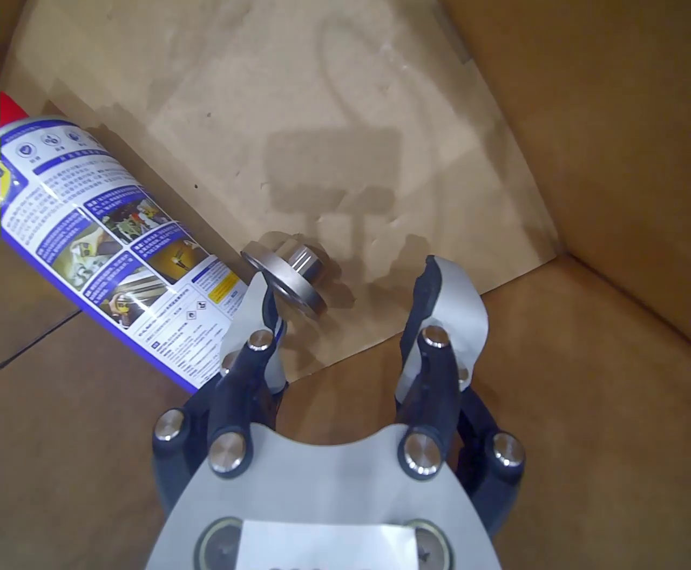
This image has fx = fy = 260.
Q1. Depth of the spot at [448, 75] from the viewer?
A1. 10.5 cm.

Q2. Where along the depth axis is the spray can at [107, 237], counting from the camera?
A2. 10.5 cm.

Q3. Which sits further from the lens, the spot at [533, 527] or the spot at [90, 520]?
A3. The spot at [90, 520].

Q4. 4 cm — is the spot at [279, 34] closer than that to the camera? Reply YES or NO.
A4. NO.

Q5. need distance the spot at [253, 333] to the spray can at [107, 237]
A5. 7.9 cm.

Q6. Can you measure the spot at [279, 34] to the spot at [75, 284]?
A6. 14.0 cm.

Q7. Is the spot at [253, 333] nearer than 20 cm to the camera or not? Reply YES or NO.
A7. YES.

